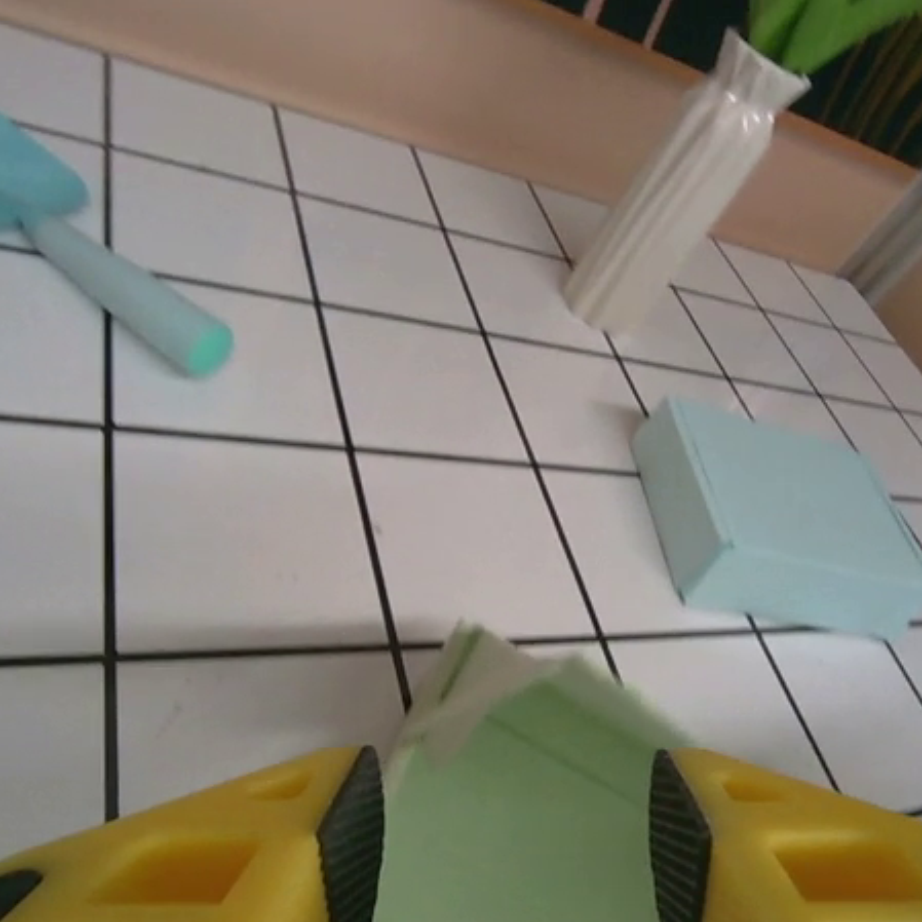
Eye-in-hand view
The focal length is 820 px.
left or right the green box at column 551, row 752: Right
